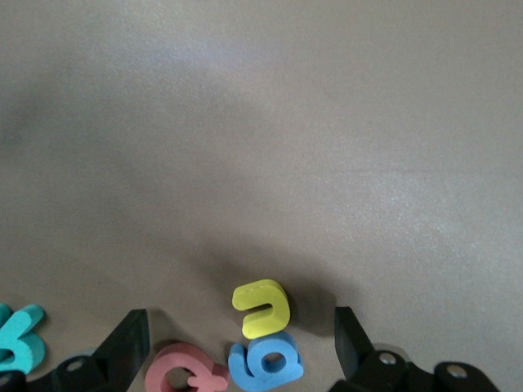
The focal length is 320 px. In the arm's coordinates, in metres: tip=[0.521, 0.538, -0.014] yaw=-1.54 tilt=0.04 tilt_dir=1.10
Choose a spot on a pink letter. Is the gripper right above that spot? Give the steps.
Pink letter: at (184, 369)
Spot straight below the gripper: (242, 312)
Offset right in the image ≈ -0.028 m
Offset up in the image ≈ -0.024 m
Image right, in the arm's axes = (cos(yaw), sin(yaw)) = (cos(-1.54), sin(-1.54)) = (0.031, -1.000)
Image up, in the arm's axes = (-sin(yaw), cos(yaw)) = (1.000, 0.031)
Move = offset right * image right + offset up * image up = -0.028 * (0.031, -1.000) + (-0.024) * (1.000, 0.031) = (-0.025, 0.027) m
Target = tip + move = (0.521, 0.538) + (-0.025, 0.027) = (0.496, 0.565) m
Length of the move = sqrt((-0.025)^2 + 0.027^2) = 0.037 m
Lined up (within 0.02 m)? 0.037 >= 0.02, so no
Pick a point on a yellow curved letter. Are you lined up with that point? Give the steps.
Yellow curved letter: at (280, 308)
Spot straight below the gripper: (242, 312)
Offset right in the image ≈ 0.019 m
Offset up in the image ≈ 0.009 m
Image right, in the arm's axes = (cos(yaw), sin(yaw)) = (cos(-1.54), sin(-1.54)) = (0.031, -1.000)
Image up, in the arm's axes = (-sin(yaw), cos(yaw)) = (1.000, 0.031)
Move = offset right * image right + offset up * image up = 0.019 * (0.031, -1.000) + 0.009 * (1.000, 0.031) = (0.010, -0.019) m
Target = tip + move = (0.521, 0.538) + (0.010, -0.019) = (0.531, 0.519) m
Length of the move = sqrt(0.010^2 + (-0.019)^2) = 0.021 m
Lined up (within 0.02 m)? 0.021 >= 0.02, so no
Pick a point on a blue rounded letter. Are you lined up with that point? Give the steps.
Blue rounded letter: at (266, 363)
Spot straight below the gripper: (242, 312)
Offset right in the image ≈ 0.012 m
Offset up in the image ≈ -0.019 m
Image right, in the arm's axes = (cos(yaw), sin(yaw)) = (cos(-1.54), sin(-1.54)) = (0.031, -1.000)
Image up, in the arm's axes = (-sin(yaw), cos(yaw)) = (1.000, 0.031)
Move = offset right * image right + offset up * image up = 0.012 * (0.031, -1.000) + (-0.019) * (1.000, 0.031) = (-0.019, -0.013) m
Target = tip + move = (0.521, 0.538) + (-0.019, -0.013) = (0.502, 0.525) m
Length of the move = sqrt((-0.019)^2 + (-0.013)^2) = 0.023 m
Lined up (within 0.02 m)? 0.023 >= 0.02, so no
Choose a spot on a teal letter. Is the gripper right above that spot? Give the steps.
Teal letter: at (20, 343)
Spot straight below the gripper: (242, 312)
Offset right in the image ≈ -0.104 m
Offset up in the image ≈ -0.007 m
Image right, in the arm's axes = (cos(yaw), sin(yaw)) = (cos(-1.54), sin(-1.54)) = (0.031, -1.000)
Image up, in the arm's axes = (-sin(yaw), cos(yaw)) = (1.000, 0.031)
Move = offset right * image right + offset up * image up = -0.104 * (0.031, -1.000) + (-0.007) * (1.000, 0.031) = (-0.010, 0.104) m
Target = tip + move = (0.521, 0.538) + (-0.010, 0.104) = (0.511, 0.642) m
Length of the move = sqrt((-0.010)^2 + 0.104^2) = 0.104 m
Lined up (within 0.02 m)? 0.104 >= 0.02, so no
